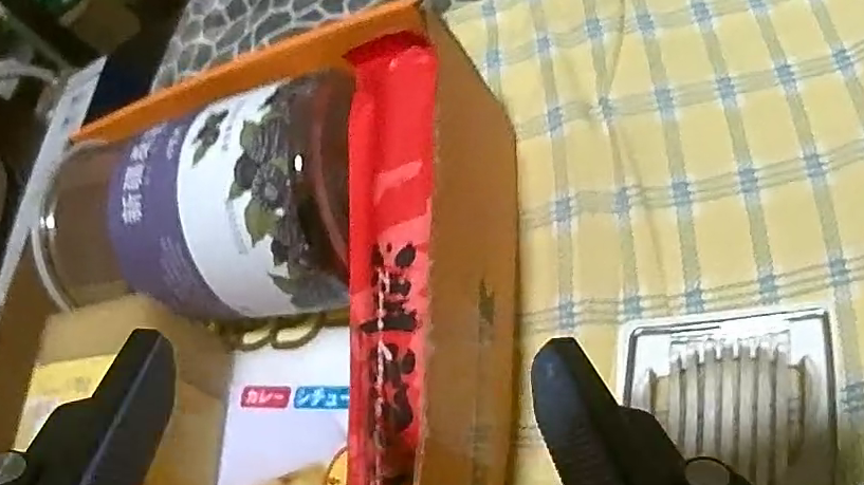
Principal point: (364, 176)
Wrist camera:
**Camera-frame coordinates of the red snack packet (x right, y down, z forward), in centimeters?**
[1.4, -2.0, 21.7]

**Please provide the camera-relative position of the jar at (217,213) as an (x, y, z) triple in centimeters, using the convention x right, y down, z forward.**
[-4.8, 1.6, 22.8]

